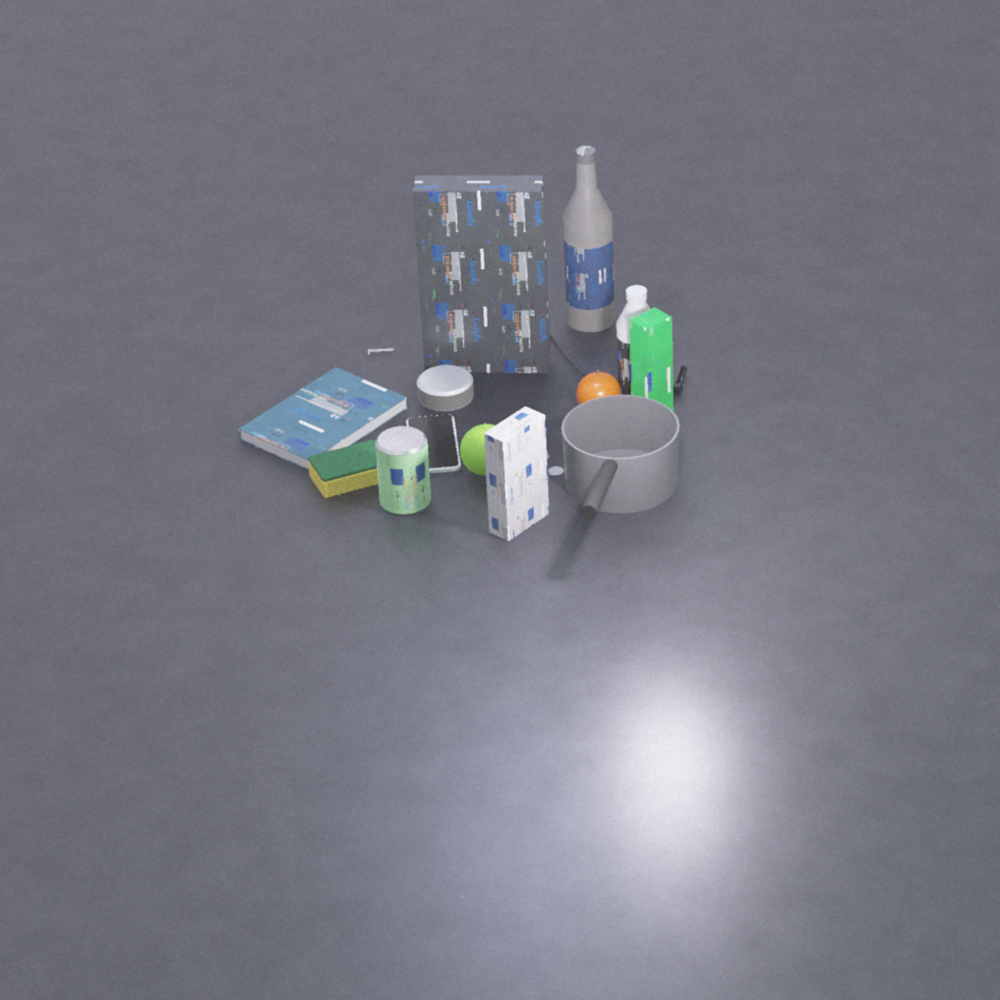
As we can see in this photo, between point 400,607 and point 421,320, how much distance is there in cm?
62.0

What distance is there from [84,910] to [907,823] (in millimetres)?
1027

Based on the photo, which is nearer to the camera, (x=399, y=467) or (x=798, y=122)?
(x=399, y=467)

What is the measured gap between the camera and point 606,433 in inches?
182.61

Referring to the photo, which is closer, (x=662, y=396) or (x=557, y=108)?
(x=662, y=396)

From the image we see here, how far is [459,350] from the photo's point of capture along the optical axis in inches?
190.40

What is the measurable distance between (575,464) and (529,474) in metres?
0.088

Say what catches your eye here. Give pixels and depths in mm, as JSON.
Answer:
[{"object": "box", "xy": [516, 473], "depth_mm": 4434}]

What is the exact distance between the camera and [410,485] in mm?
4513

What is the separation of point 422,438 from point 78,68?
161.0 centimetres

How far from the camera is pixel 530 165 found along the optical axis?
5406mm

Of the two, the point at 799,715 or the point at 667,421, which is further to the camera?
the point at 667,421

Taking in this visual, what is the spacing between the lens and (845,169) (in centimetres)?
534.5

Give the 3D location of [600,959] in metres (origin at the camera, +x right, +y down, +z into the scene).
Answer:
(0.120, 0.548, 3.752)

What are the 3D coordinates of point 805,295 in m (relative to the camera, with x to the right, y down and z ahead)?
(0.486, -0.325, 5.006)

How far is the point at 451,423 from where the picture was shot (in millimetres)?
4726

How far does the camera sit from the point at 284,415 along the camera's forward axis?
15.567 ft

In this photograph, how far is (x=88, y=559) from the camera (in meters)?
4.487
